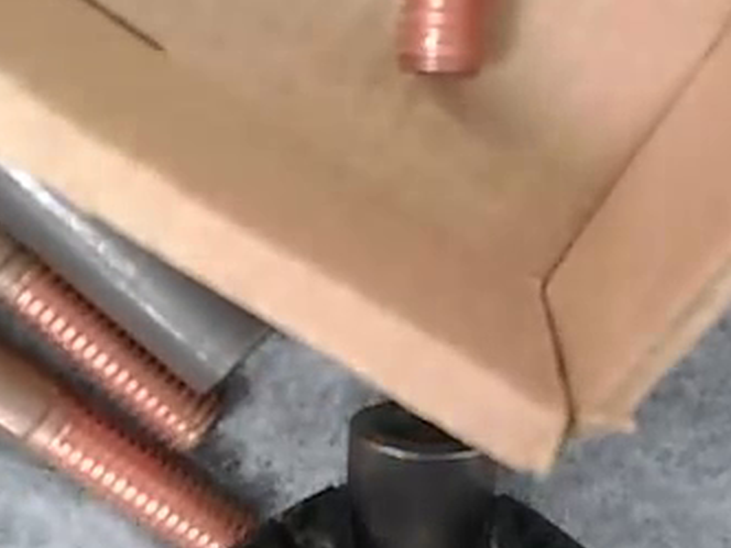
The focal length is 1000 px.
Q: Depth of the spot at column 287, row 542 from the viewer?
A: approx. 11.3 centimeters
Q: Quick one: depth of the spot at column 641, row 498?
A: approx. 13.1 centimeters
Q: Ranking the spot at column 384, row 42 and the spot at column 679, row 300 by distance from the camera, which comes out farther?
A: the spot at column 384, row 42
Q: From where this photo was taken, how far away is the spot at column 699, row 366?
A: approx. 12.7 centimeters
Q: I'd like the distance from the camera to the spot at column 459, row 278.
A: approx. 10.5 centimeters
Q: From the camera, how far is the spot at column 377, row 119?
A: approx. 11.9 centimeters
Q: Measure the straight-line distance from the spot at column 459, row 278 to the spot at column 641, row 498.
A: approx. 4.9 centimeters
